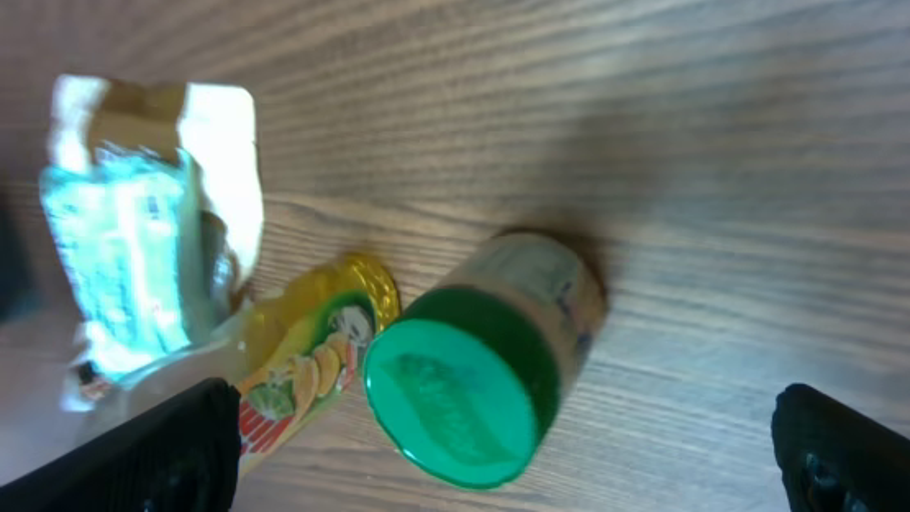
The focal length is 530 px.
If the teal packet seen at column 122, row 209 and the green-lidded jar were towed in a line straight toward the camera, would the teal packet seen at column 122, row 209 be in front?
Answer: No
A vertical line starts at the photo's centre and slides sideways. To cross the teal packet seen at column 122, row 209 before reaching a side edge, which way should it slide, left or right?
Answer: Left
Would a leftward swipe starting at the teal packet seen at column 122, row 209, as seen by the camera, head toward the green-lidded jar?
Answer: No
